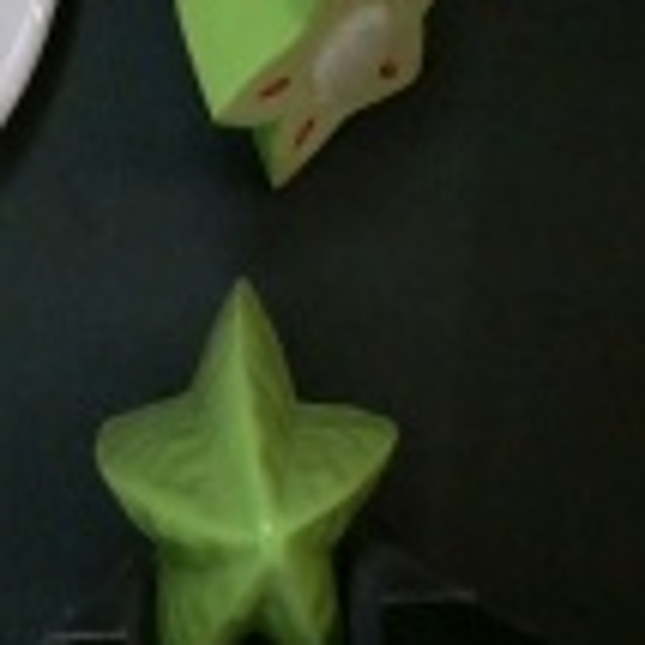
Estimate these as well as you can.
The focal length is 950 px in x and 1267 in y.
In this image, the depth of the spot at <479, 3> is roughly 7.9 inches.
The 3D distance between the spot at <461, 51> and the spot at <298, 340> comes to 2.2 inches.
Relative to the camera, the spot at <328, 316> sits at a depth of 7.6 inches.
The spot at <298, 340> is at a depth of 7.6 inches.
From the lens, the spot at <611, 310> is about 7.9 inches away.
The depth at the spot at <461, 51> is 7.9 inches.
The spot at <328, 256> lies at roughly 7.6 inches from the camera.
